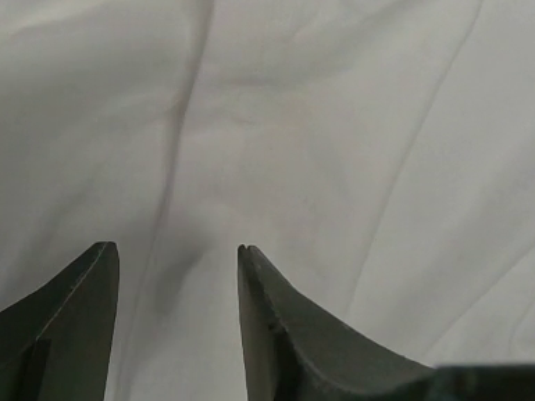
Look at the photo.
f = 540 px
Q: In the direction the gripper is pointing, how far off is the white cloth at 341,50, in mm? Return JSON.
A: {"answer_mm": 64}
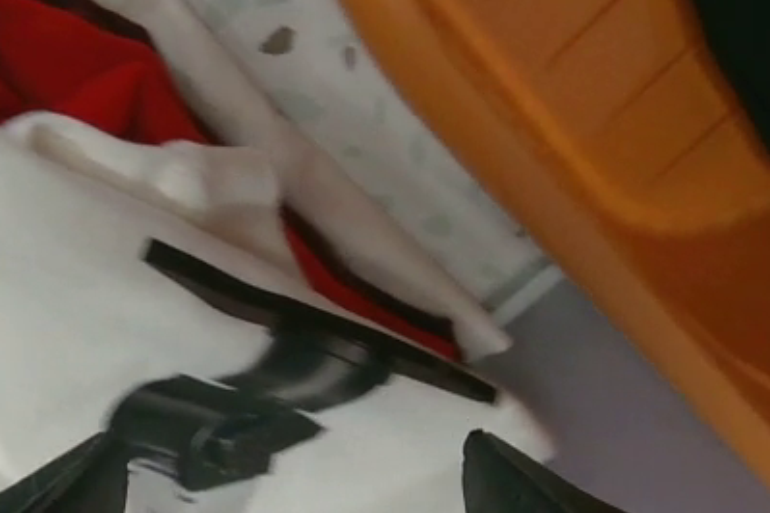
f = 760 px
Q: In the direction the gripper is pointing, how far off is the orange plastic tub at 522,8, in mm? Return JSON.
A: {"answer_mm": 148}
